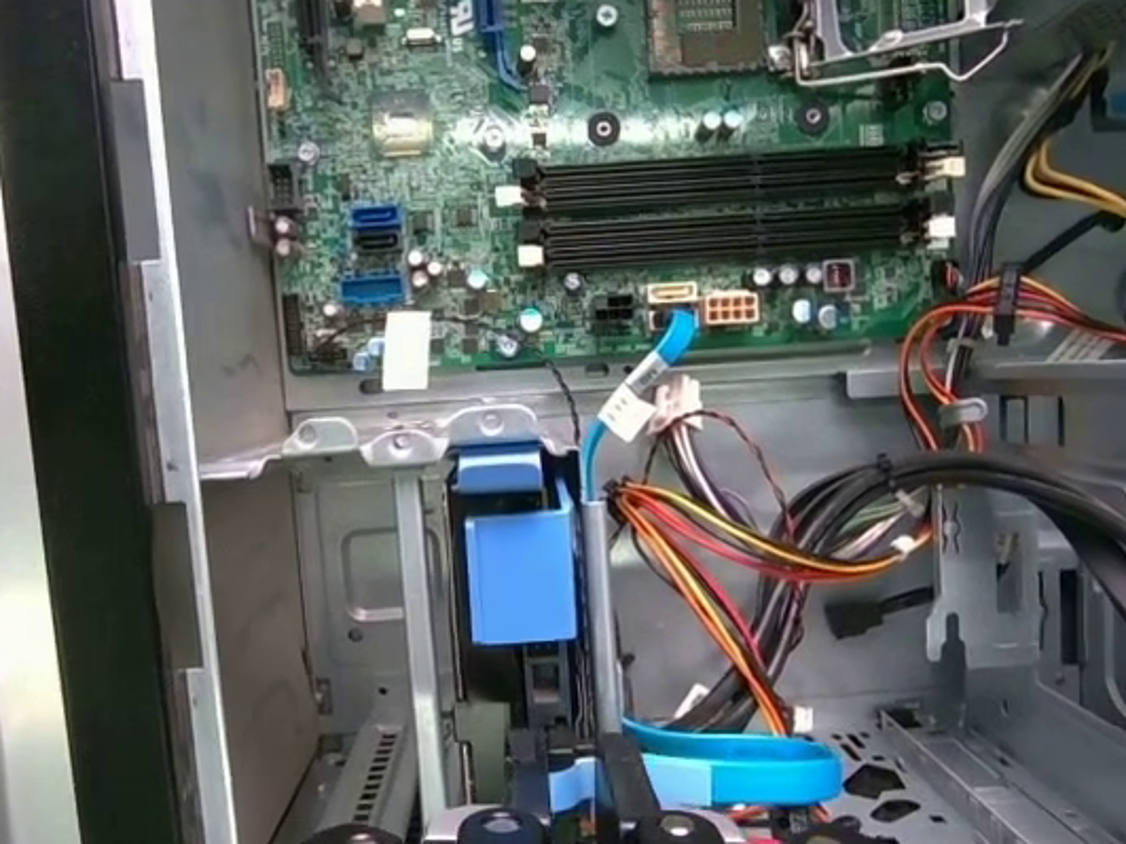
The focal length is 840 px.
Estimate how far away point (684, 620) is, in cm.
32.8
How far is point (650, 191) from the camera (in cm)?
29.6
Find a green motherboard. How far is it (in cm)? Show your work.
Position in the image: (528, 125)
Opposite edges: (268, 151), (947, 141)
Size in the image = sqrt((947 - 268)**2 + (151 - 141)**2) = 679 px
Physical size ~ 24.1 cm
Depth = focal length * physical size / size in the image = 840 * 24.1 / 679 = 29.8 cm
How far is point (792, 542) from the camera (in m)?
0.274
